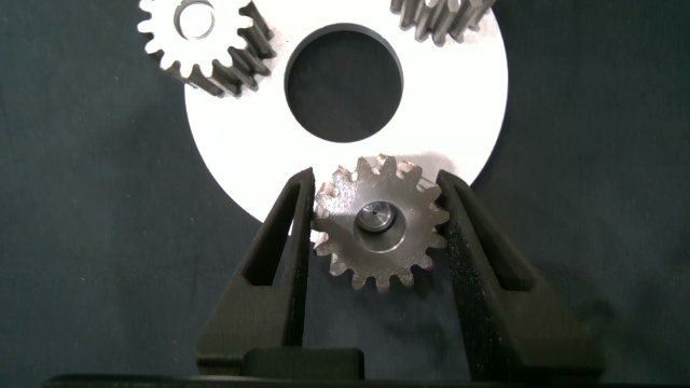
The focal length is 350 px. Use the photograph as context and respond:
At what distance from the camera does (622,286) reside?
0.158 meters

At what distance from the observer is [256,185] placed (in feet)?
0.499

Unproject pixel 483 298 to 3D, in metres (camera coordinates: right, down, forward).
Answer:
(0.031, 0.023, 0.077)

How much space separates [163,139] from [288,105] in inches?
2.38

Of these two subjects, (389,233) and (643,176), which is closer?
(389,233)

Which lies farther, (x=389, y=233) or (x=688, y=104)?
(x=688, y=104)

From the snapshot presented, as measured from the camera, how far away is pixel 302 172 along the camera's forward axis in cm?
12.0

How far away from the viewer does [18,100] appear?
6.30 inches

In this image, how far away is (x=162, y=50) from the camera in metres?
0.125

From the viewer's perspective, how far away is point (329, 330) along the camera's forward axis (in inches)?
6.35

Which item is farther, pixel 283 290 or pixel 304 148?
pixel 304 148

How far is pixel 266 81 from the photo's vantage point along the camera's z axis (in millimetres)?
150

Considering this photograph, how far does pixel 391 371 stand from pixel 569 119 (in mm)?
141

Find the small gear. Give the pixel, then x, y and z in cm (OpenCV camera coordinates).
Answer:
(378, 220), at (1.2, 0.9, 12.0)

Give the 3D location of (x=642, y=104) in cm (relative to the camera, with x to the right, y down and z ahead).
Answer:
(13.4, -4.0, 15.6)

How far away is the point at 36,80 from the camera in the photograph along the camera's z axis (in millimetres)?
159

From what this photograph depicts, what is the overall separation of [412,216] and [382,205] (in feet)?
0.048
